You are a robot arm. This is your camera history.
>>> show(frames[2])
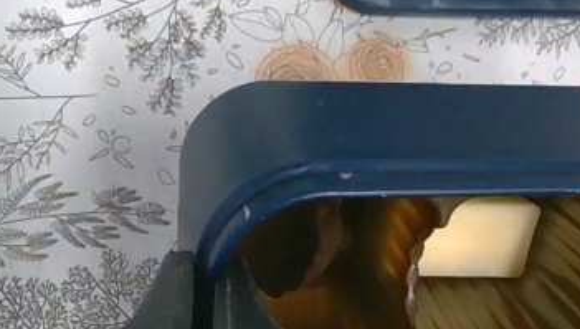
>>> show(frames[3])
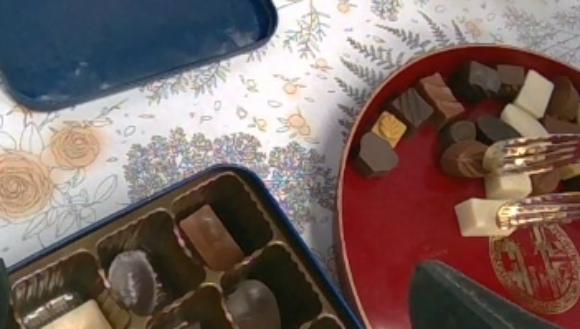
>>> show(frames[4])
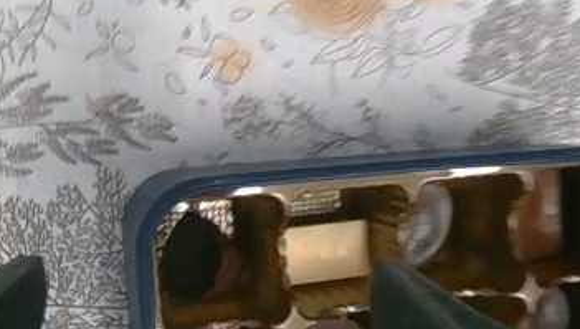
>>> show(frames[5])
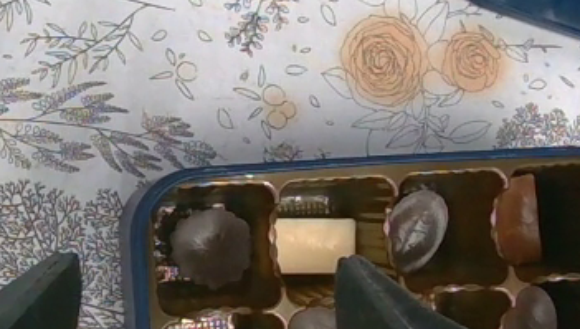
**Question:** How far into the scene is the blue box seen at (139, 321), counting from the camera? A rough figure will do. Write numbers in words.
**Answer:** Twenty-two centimetres.

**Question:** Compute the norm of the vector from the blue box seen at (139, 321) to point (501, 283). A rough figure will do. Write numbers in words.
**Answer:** Thirteen centimetres.

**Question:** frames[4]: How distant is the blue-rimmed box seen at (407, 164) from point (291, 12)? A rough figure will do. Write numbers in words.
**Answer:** Eight centimetres.

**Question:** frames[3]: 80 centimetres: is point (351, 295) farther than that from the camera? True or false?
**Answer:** False.

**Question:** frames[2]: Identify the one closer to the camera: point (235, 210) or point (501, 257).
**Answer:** Point (235, 210).

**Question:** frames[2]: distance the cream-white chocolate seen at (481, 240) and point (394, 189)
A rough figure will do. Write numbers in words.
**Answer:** Six centimetres.

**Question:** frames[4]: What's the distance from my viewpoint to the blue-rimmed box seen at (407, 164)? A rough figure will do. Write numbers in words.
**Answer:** Twenty-three centimetres.

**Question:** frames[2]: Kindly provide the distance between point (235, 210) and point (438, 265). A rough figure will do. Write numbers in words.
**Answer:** Eight centimetres.

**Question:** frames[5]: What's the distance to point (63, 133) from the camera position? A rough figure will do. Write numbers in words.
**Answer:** Twenty-six centimetres.

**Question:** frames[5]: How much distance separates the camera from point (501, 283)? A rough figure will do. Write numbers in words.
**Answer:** Twenty-six centimetres.

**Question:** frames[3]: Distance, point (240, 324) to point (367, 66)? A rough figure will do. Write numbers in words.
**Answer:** Twenty-two centimetres.

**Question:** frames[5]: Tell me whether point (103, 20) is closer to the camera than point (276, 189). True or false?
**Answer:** False.

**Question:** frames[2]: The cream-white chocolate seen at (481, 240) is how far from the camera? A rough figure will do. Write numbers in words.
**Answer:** Eighteen centimetres.

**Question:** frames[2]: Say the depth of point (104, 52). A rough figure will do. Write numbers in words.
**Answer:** Thirty-one centimetres.

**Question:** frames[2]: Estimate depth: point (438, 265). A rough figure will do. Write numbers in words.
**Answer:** Eighteen centimetres.

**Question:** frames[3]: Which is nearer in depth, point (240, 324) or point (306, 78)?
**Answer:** Point (240, 324).

